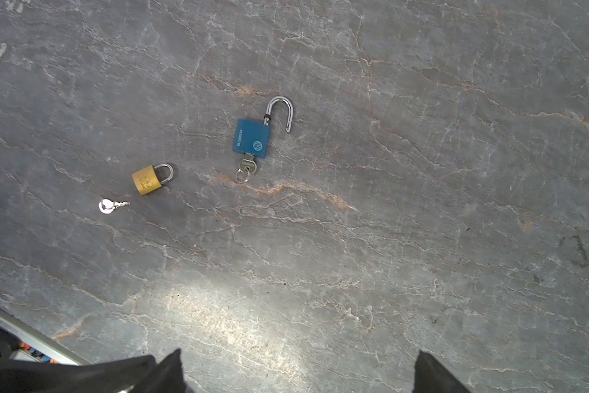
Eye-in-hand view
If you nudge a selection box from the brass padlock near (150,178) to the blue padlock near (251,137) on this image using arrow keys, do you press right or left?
right
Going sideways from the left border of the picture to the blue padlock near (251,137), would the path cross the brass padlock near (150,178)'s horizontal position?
yes
